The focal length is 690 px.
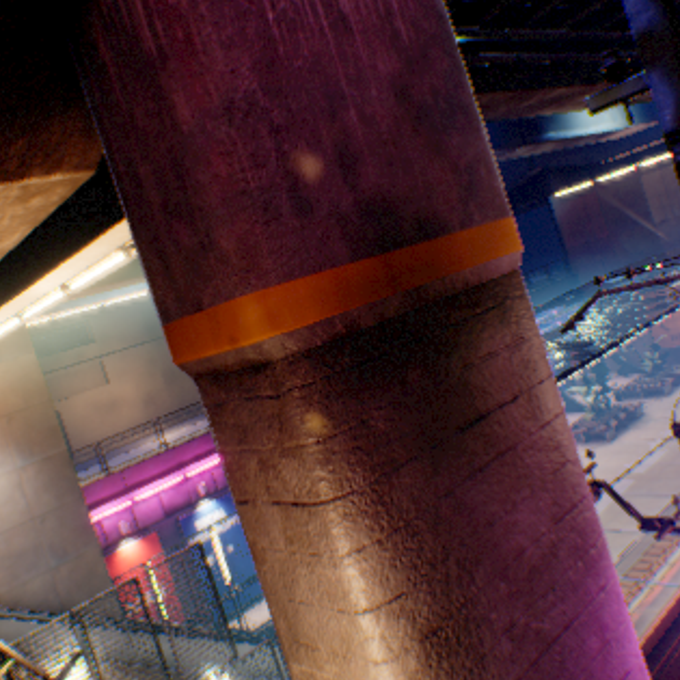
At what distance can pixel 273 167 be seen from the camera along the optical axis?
185 inches

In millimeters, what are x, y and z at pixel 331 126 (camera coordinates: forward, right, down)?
(5104, -73, -1606)

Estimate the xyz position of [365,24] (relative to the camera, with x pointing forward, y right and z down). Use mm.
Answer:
(5533, 202, -2573)

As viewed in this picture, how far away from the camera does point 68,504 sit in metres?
20.1

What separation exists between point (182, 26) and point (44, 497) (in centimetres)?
1815

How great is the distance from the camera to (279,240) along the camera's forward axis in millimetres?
4654

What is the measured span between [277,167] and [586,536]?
436 cm

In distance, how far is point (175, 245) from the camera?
4.97 m

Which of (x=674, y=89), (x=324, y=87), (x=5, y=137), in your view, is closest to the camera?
(x=674, y=89)

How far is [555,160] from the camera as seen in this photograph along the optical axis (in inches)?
1419

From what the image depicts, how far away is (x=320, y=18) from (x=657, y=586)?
2054cm

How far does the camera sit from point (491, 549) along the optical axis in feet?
18.4

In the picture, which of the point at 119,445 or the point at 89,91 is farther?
the point at 119,445

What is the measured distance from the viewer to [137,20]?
4.54m

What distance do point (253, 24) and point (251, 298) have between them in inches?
77.0

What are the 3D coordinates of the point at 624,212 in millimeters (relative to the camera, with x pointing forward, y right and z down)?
(44669, 18131, -8239)

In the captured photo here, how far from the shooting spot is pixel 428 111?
19.3 ft

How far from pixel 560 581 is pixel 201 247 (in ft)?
13.6

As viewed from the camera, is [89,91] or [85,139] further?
[85,139]

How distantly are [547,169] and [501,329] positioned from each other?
114ft

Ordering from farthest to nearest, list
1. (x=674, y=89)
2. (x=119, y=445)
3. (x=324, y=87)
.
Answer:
(x=119, y=445) > (x=324, y=87) > (x=674, y=89)

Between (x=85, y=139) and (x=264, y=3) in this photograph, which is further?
(x=85, y=139)

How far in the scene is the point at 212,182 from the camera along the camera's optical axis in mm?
4539
